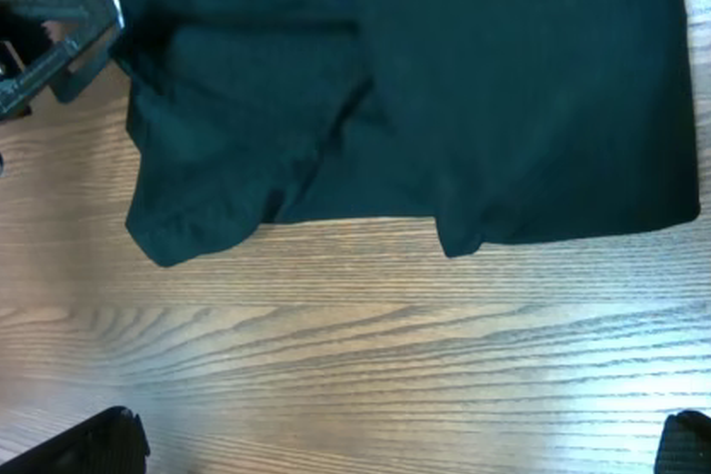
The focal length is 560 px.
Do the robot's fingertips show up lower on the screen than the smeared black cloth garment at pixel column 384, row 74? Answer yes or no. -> Yes.
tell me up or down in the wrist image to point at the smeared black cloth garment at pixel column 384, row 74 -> Move up in the image.
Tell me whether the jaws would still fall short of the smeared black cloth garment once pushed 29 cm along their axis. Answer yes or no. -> no
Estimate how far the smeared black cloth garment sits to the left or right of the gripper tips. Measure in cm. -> Roughly 0.9 cm to the left.
